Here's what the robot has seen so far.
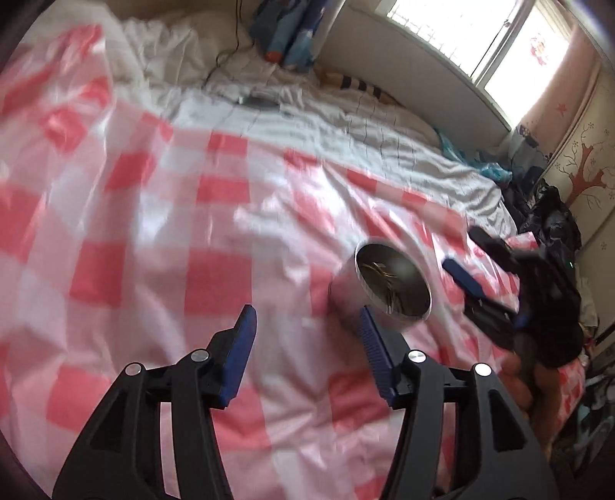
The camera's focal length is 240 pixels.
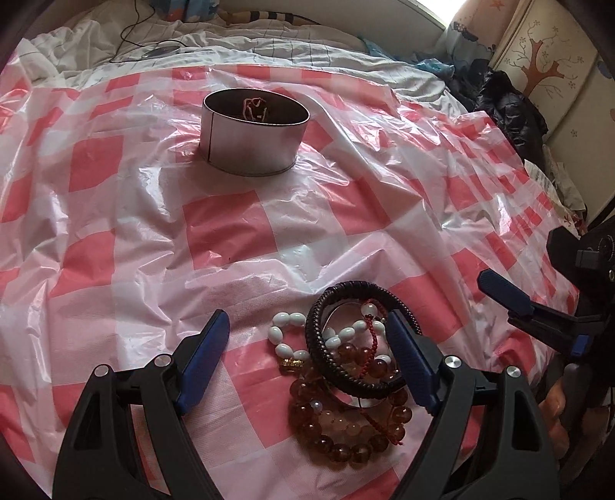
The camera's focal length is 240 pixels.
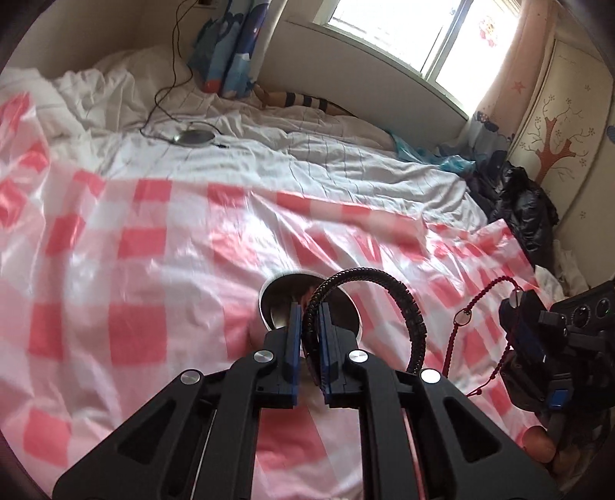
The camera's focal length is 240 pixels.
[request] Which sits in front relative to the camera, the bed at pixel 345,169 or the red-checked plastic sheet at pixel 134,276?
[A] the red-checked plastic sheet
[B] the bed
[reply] [A]
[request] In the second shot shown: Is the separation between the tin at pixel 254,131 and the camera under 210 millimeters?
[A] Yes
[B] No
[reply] [A]
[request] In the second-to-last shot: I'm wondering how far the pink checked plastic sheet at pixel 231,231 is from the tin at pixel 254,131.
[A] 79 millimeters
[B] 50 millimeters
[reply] [A]
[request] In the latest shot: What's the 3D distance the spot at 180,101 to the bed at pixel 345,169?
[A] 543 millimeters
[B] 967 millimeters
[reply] [A]
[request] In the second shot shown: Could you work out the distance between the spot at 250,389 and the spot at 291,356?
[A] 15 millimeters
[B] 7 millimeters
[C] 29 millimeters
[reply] [C]
